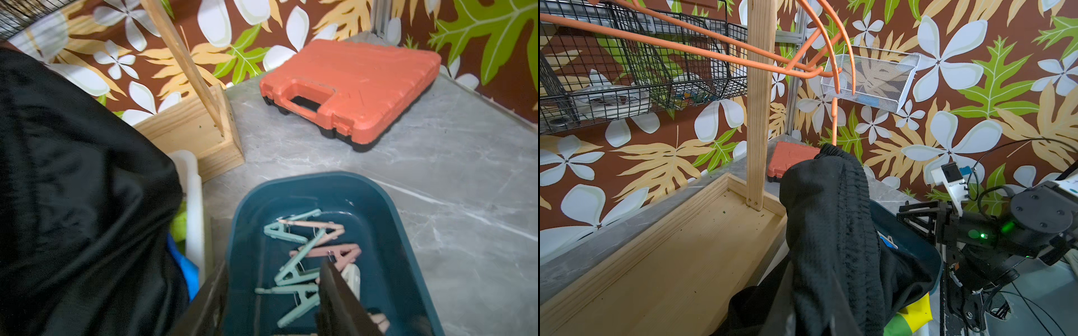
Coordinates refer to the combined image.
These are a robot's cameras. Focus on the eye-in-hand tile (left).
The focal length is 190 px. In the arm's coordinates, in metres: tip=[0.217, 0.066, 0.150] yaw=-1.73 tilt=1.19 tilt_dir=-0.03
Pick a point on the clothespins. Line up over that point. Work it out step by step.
Clothespins: pixel (291, 269)
Going straight down, the gripper lands at: (313, 309)
Error right in the image ≈ -0.019 m
Error up in the image ≈ 0.032 m
Image right, in the arm's axes = (cos(yaw), sin(yaw)) = (cos(-1.73), sin(-1.73)) = (-0.159, -0.987)
Image up, in the arm's axes = (-sin(yaw), cos(yaw)) = (0.987, -0.159)
Move = error right × image right + error up × image up = -0.019 × (-0.159, -0.987) + 0.032 × (0.987, -0.159) = (0.035, 0.014) m
Goal = tip + move = (0.217, 0.066) + (0.035, 0.014) = (0.252, 0.080) m
Length of the move = √(0.035² + 0.014²) = 0.038 m
Lined up already (within 0.02 m)? 0.038 ≥ 0.02, so no
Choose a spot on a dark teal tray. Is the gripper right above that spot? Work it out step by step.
Dark teal tray: pixel (386, 210)
Going straight down, the gripper lands at: (313, 309)
Error right in the image ≈ 0.084 m
Error up in the image ≈ 0.064 m
Image right, in the arm's axes = (cos(yaw), sin(yaw)) = (cos(-1.73), sin(-1.73)) = (-0.159, -0.987)
Image up, in the arm's axes = (-sin(yaw), cos(yaw)) = (0.987, -0.159)
Move = error right × image right + error up × image up = 0.084 × (-0.159, -0.987) + 0.064 × (0.987, -0.159) = (0.050, -0.093) m
Goal = tip + move = (0.217, 0.066) + (0.050, -0.093) = (0.267, -0.027) m
Length of the move = √(0.050² + (-0.093)²) = 0.106 m
Lined up (within 0.02 m)? 0.106 ≥ 0.02, so no
